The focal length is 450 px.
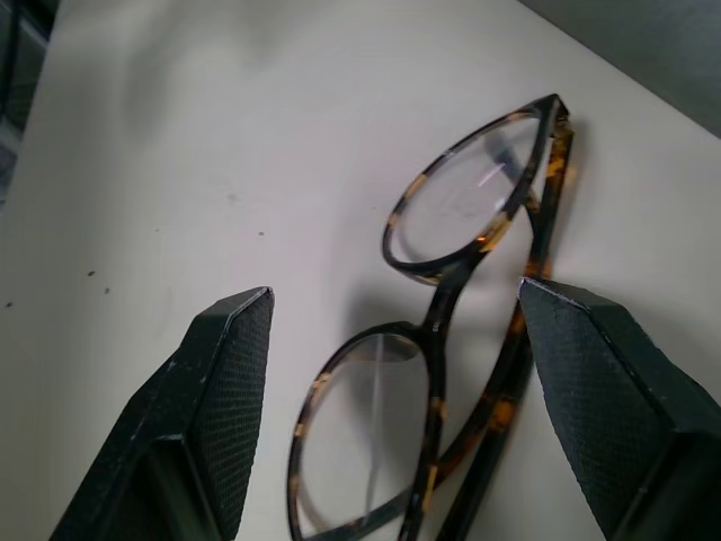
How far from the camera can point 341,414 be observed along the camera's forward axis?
107 millimetres

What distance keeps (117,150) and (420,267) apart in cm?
15.4

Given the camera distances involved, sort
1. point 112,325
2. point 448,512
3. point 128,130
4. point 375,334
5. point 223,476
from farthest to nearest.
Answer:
point 128,130, point 112,325, point 375,334, point 448,512, point 223,476

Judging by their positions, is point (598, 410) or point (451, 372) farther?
point (451, 372)

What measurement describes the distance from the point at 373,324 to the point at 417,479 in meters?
0.038

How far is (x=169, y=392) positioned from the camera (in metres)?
0.063

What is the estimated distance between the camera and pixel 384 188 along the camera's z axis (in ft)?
0.440

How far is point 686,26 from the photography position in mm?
101

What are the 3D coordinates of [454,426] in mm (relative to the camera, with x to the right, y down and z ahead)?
(22, 34, 95)

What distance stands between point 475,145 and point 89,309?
139mm

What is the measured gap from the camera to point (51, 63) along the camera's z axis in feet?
0.884

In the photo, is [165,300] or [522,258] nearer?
[522,258]

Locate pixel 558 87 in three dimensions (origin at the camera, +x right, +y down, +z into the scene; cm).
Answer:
(5.9, -5.3, 12.7)

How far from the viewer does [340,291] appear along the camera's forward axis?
12.3cm

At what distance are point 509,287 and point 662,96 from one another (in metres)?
0.066

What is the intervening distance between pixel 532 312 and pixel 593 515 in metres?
0.040

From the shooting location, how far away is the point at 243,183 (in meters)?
0.158

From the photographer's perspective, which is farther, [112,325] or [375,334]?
[112,325]

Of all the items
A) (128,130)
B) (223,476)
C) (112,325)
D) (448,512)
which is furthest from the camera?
(128,130)

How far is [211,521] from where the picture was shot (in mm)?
63

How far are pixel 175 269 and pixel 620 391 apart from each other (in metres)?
0.131

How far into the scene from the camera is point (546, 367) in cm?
9.0

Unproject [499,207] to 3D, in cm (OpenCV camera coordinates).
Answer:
(3.8, -1.6, 11.5)
